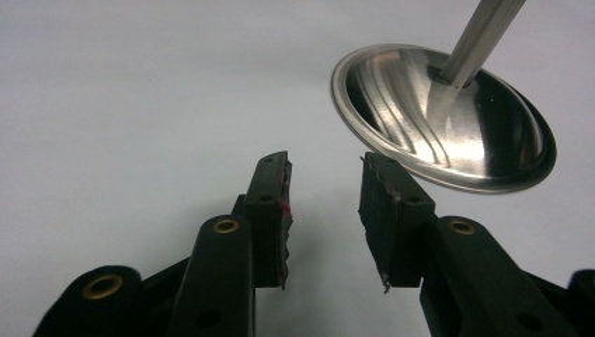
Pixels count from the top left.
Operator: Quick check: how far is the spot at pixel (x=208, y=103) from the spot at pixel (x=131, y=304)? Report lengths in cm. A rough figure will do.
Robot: 14 centimeters
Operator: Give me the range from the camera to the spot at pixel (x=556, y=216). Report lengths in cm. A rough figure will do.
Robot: 16 centimeters
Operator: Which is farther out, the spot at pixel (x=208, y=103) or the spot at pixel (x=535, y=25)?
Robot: the spot at pixel (x=535, y=25)
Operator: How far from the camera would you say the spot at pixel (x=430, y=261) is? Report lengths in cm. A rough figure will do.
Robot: 7 centimeters
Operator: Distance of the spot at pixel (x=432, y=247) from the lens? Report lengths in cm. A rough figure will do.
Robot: 7 centimeters
